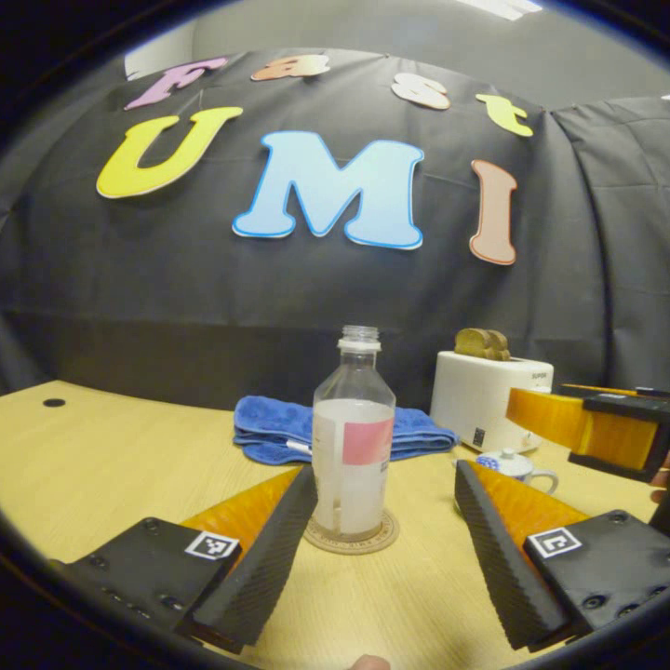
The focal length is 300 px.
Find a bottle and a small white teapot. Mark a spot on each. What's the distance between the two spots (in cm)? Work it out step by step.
Bottle: pixel (353, 446), depth ≈ 19.2 cm
Small white teapot: pixel (520, 466), depth ≈ 24.3 cm
Offset across the image ≈ 16.6 cm
Depth offset = 24.3 - 19.2 = 5.1 cm
Total distance = √(offset across the image² + depth offset²) = √(16.6² + 5.1²) = 17.4 cm
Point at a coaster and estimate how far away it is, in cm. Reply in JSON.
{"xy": [353, 538], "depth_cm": 20.6}
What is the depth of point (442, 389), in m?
0.562
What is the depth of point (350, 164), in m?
0.541
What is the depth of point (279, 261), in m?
0.515
